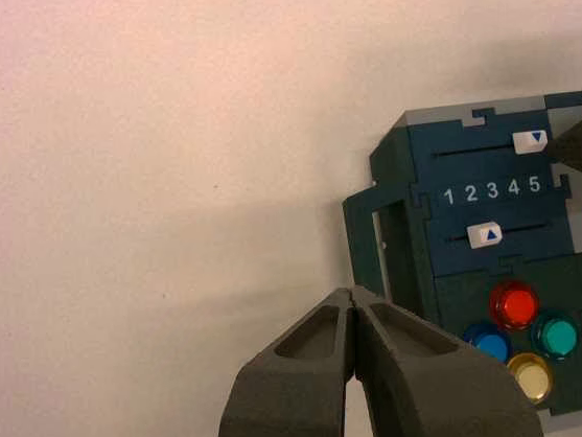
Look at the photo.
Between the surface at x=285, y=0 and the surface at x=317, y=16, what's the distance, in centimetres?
About 2.9 centimeters, straight-line.
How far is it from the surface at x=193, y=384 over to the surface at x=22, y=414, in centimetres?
Best guess: 12.5 centimeters.
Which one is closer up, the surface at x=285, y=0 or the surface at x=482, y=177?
The surface at x=482, y=177 is closer.
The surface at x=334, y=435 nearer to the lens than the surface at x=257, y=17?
Yes
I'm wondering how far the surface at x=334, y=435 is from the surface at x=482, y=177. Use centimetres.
25.7 centimeters
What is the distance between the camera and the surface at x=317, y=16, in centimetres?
Around 38.6 centimeters.
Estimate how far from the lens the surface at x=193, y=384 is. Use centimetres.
Estimated at 35.0 centimeters.
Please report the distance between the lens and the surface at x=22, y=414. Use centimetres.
Roughly 34.2 centimeters.
